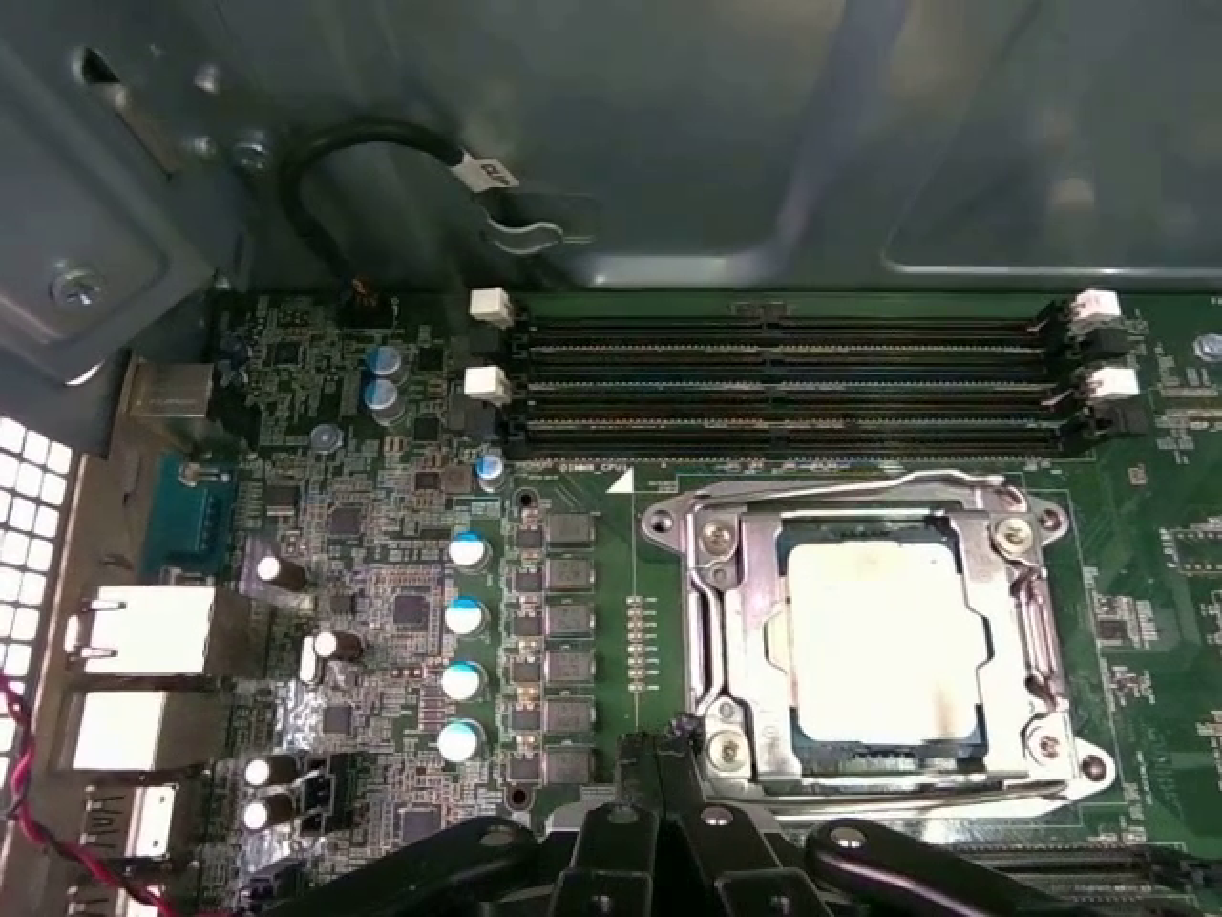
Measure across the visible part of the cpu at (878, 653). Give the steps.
True size ≈ 4.4 cm
Opposite edges: (876, 541), (880, 743)
Size in pixels = sqrt((880 - 876)^2 + (743 - 541)^2) = 202 px
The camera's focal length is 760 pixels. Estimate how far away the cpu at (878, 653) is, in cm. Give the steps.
Depth = focal length * true size / size in pixels = 760 * 4.4 / 202 = 16.6 cm
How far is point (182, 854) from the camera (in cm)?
15.3
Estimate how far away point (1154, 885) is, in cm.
15.7
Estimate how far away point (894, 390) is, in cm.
19.2
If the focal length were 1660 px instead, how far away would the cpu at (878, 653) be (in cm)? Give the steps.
Depth = focal length * true size / size in pixels = 1660 * 4.4 / 202 = 36.2 cm
